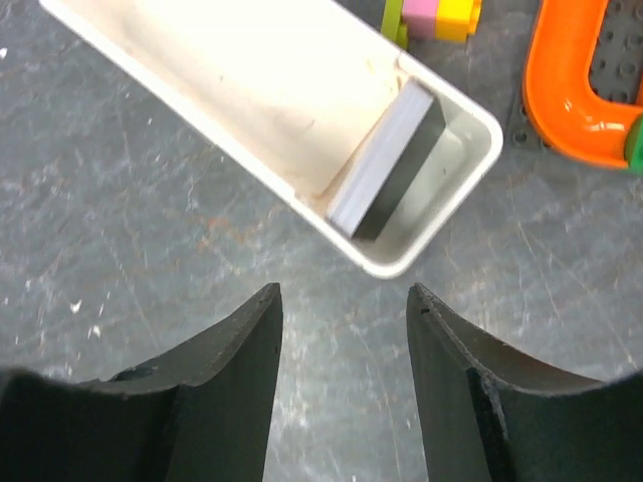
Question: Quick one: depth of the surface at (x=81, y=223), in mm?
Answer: It's 341 millimetres away.

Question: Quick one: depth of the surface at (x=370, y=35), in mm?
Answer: It's 220 millimetres away.

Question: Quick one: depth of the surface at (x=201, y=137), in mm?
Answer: It's 313 millimetres away.

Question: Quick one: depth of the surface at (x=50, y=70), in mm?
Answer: It's 340 millimetres away.

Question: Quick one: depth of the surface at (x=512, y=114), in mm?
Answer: It's 253 millimetres away.

